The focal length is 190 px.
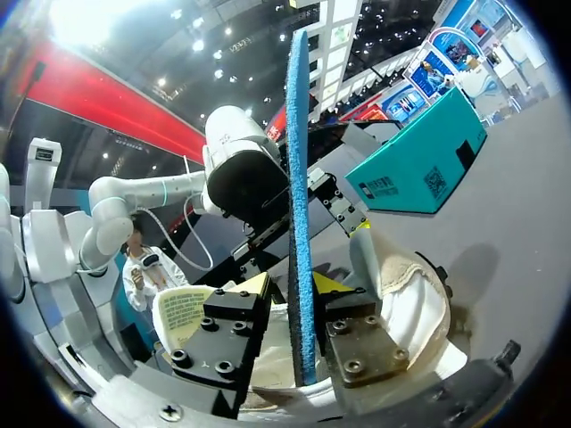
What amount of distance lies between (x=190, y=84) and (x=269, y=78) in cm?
256.8

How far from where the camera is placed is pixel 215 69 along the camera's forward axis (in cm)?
401.5

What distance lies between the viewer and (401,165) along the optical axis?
10.54 inches

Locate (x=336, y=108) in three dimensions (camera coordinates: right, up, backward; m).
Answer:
(1.853, 3.815, -6.581)

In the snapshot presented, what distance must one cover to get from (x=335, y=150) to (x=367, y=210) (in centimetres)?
209.3

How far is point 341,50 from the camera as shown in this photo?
16.428 feet

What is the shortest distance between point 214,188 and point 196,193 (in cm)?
58.6

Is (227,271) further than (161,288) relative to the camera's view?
Yes

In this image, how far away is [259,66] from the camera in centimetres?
459.0

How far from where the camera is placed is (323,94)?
624.4 cm

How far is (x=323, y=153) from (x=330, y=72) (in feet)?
17.817

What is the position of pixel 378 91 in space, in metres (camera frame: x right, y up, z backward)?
(3.635, 4.655, -6.075)

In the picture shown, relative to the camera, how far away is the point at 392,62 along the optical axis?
214.61 inches

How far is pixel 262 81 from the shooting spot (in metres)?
5.138

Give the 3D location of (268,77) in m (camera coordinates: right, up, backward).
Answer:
(-0.694, 4.155, -5.087)

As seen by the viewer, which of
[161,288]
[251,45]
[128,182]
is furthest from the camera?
[251,45]

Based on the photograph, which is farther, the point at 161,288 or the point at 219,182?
the point at 161,288

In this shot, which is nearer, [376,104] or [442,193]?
[442,193]

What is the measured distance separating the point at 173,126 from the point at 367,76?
7.341 metres

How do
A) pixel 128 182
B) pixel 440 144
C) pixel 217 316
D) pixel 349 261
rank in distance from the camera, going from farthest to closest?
pixel 128 182, pixel 349 261, pixel 440 144, pixel 217 316

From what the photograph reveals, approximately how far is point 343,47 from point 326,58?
869mm

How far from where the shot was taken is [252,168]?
0.162 meters

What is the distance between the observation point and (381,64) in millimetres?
5585
